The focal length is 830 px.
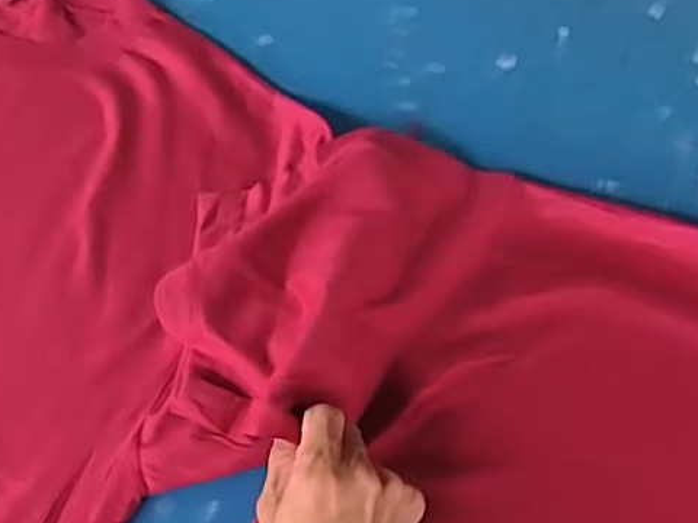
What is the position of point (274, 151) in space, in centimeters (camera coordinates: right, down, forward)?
(-5.3, -7.1, 58.8)

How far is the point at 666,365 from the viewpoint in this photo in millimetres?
522

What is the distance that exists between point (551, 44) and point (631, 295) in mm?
216

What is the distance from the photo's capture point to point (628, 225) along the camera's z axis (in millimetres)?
576

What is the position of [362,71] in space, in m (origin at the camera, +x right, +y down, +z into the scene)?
(0.006, -0.131, 0.638)

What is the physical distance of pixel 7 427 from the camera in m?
0.47

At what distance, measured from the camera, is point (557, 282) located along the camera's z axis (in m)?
0.54

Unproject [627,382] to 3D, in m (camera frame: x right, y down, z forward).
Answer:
(0.165, 0.076, 0.516)

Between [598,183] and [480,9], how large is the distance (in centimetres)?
16.8

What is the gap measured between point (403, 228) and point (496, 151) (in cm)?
12.0

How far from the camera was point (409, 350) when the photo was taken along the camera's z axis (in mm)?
503

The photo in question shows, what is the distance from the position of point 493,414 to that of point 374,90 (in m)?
0.26

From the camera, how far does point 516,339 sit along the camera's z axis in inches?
20.45

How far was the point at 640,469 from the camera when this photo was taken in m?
0.50

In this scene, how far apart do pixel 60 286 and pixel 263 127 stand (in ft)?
0.59

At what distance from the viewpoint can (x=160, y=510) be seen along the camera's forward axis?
17.77 inches

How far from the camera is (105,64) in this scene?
0.62m
